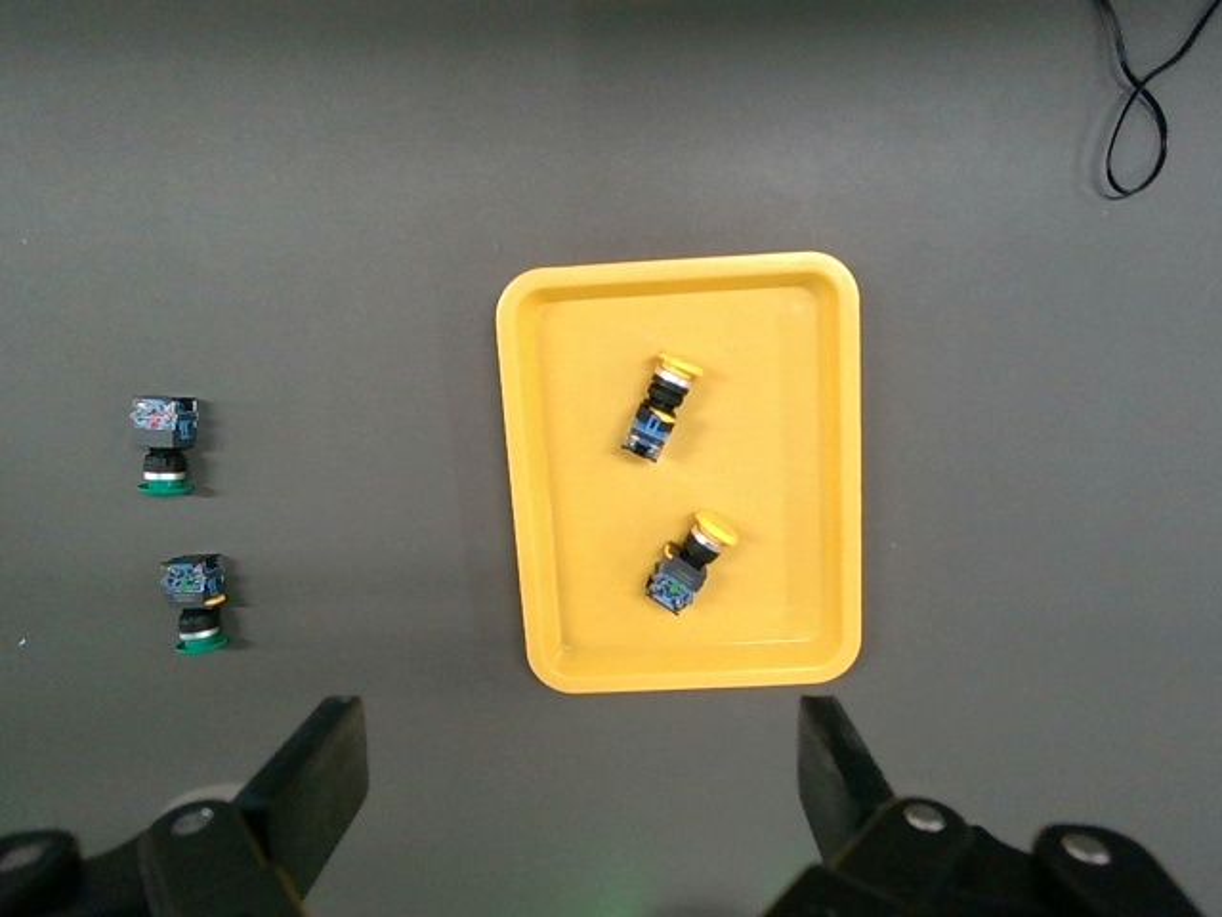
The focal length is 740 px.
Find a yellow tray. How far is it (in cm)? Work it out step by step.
Location: (760, 449)
Edge pixels: (675, 261), (697, 686)
Size in pixels = √((697 - 675)² + (686 - 261)²) = 426 px
Physical size ≈ 33.2 cm
Depth = focal length · physical size / size in pixels = 740 · 33.2 / 426 = 57.7 cm
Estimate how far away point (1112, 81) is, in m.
0.52
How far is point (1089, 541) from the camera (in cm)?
58.4
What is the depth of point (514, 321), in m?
0.54
